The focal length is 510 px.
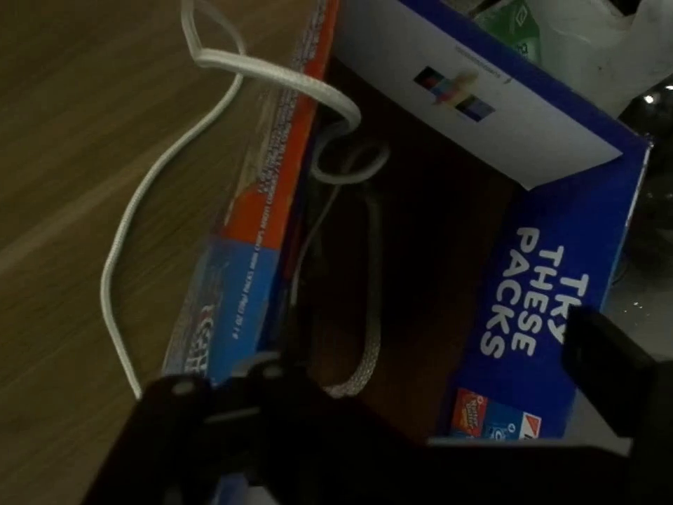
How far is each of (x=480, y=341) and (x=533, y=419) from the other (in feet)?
0.20

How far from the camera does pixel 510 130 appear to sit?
0.25 m

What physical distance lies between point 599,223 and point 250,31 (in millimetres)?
296

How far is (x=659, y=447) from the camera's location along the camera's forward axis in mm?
85

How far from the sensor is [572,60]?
33.5 cm

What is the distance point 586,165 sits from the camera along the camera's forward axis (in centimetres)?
25.3

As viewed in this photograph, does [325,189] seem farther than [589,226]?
Yes

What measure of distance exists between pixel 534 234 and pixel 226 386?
21.4 cm

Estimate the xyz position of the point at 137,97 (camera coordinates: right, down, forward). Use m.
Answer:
(-0.148, -0.115, 0.385)

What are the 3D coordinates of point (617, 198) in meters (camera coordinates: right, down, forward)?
(0.131, -0.025, 0.238)

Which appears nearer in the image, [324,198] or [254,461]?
[254,461]

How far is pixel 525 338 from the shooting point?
0.27 meters

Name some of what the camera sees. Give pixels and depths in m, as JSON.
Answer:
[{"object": "orange-and-blue wall", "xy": [246, 295], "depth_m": 0.197}]

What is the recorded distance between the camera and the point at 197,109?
1.307 feet

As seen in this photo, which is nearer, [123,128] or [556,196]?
[556,196]

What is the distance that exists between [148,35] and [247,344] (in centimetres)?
29.3

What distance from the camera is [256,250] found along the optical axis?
200 mm

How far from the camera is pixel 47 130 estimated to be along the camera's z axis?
37.0 cm
